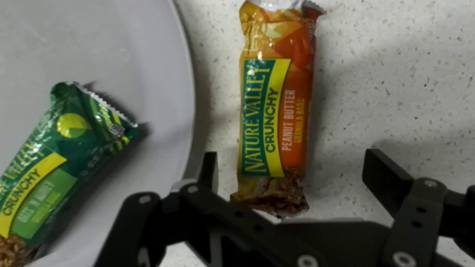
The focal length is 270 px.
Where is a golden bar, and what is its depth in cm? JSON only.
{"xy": [277, 111], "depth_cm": 14.9}
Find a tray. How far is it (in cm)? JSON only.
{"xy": [155, 67], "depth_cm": 16.2}
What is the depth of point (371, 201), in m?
0.190
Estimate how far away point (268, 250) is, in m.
0.073
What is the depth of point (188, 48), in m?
0.165
